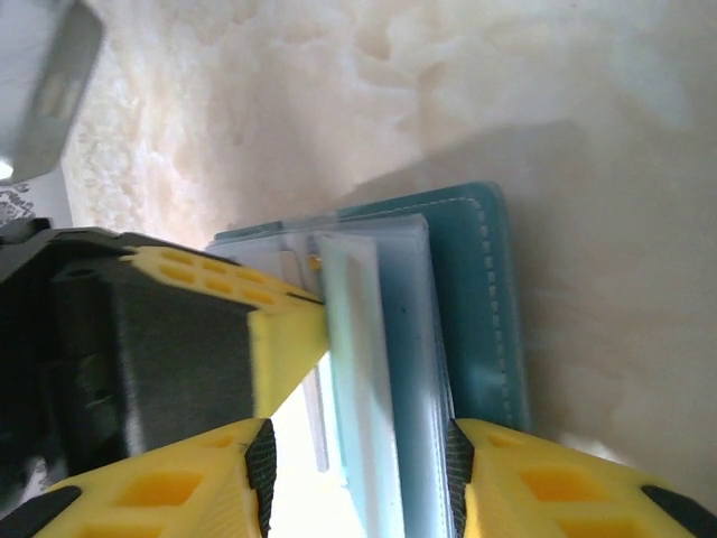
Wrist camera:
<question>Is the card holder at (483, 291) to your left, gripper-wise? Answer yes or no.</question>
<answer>No.</answer>
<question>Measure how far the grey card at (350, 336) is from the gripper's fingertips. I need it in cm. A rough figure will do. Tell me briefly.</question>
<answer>The grey card at (350, 336) sits 4 cm from the gripper's fingertips.</answer>
